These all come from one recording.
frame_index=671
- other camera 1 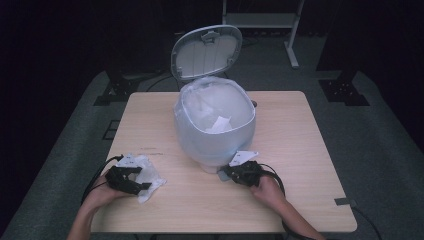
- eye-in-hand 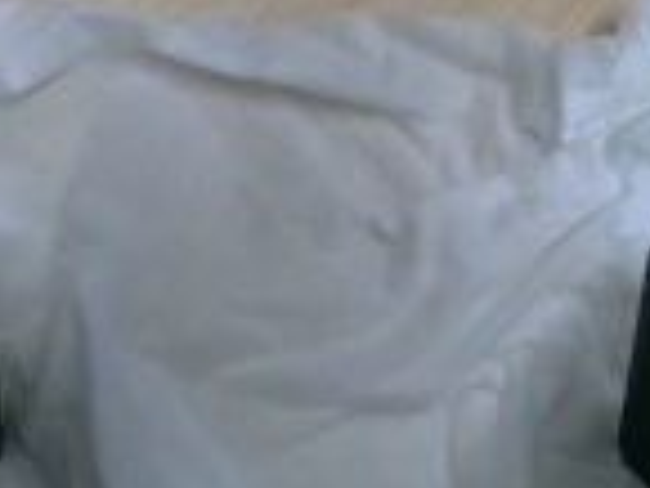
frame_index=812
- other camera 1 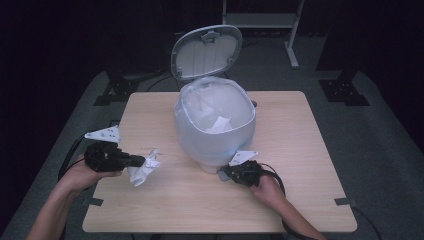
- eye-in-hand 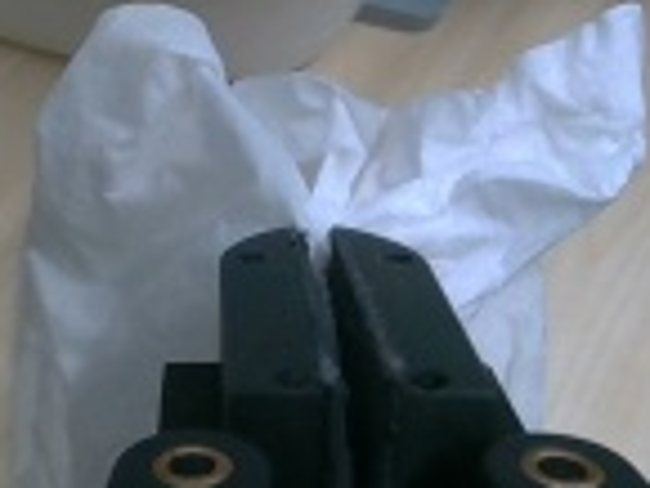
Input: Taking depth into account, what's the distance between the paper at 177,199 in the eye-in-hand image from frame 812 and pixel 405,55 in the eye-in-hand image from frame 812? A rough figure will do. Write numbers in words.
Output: nine inches
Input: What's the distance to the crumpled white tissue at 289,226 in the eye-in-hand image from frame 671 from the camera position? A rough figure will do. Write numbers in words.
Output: four inches
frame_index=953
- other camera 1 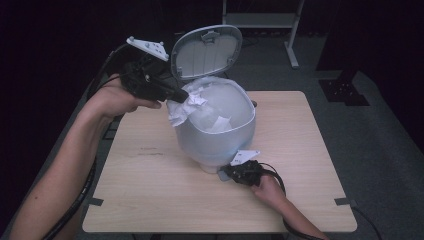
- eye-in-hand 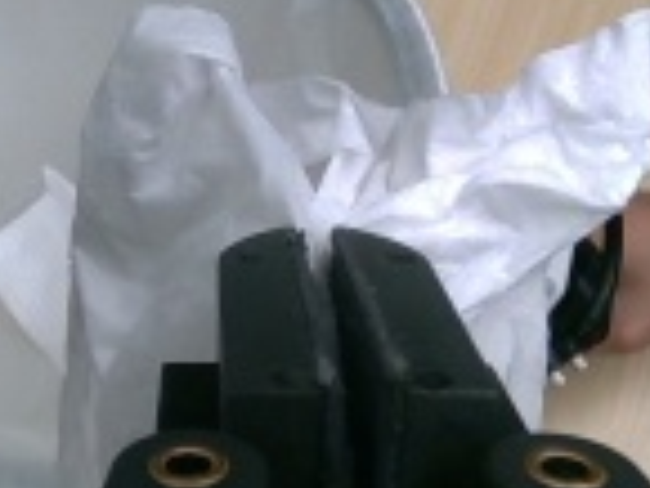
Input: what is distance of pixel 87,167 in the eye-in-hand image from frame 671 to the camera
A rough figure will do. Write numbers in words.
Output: four inches
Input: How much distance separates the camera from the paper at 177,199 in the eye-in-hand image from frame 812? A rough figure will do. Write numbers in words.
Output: five inches
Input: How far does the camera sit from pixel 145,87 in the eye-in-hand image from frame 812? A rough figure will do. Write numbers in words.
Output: five inches
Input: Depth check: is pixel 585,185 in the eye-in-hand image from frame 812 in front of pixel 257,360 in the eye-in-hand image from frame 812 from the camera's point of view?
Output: no
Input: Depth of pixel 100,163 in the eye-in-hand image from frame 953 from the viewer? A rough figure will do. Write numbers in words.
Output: five inches
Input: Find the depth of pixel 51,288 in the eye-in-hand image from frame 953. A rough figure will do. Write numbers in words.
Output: fourteen inches
